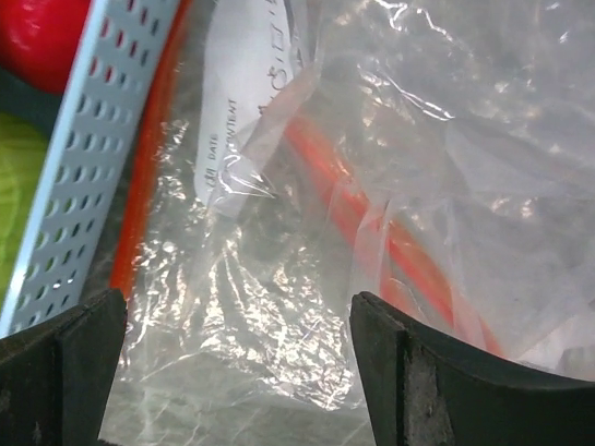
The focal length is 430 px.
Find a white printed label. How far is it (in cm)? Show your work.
Position in the image: (249, 43)
Edge pixels: (203, 93), (272, 98)
Size in the image = √((272 - 203)² + (98 - 93)²) = 69 px
Physical size ≈ 3.6 cm
Distance from the camera = focal length × physical size / size in the image = 430 × 3.6 / 69 = 22.4 cm
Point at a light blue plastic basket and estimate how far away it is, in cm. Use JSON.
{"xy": [91, 122], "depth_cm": 17.4}
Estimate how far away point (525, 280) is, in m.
0.221
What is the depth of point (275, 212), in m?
0.233
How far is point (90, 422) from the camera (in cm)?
11.9
